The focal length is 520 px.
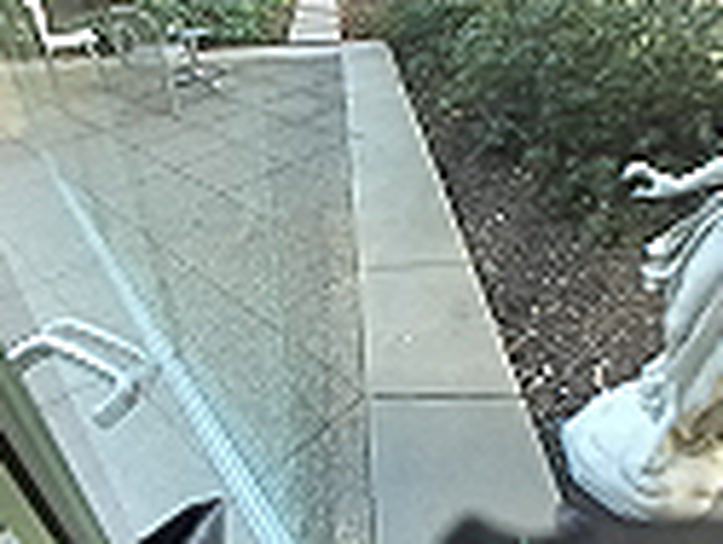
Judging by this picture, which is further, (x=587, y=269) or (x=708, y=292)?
(x=587, y=269)

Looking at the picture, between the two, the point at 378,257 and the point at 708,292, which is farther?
the point at 378,257

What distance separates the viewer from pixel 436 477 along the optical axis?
46.06 inches

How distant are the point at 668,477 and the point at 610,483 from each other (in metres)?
0.110

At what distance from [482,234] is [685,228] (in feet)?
4.064

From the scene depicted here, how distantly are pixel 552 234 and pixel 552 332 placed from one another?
566 mm

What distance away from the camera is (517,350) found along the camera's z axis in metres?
1.641

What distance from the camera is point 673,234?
936 mm

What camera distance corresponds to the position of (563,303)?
5.921ft

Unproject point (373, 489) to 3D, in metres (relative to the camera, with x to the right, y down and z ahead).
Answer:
(0.023, 0.477, 1.146)

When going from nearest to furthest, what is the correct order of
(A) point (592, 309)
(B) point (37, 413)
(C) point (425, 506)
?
(B) point (37, 413), (C) point (425, 506), (A) point (592, 309)

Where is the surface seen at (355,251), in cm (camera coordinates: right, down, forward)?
(-2.5, -7.6, 193.4)

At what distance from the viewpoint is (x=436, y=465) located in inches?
47.06

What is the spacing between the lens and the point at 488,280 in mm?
1911

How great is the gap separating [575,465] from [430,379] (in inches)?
15.24

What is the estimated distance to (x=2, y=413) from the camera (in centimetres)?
35.0

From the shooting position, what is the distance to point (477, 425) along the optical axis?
1.283 m

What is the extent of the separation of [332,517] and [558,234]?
147.7 cm

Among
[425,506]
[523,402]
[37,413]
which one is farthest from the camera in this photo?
[523,402]

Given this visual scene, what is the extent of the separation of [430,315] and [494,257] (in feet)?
1.726

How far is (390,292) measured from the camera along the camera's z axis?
68.60 inches

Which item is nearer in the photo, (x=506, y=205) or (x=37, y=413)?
(x=37, y=413)

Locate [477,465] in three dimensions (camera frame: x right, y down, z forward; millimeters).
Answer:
(258, 438, 1196)
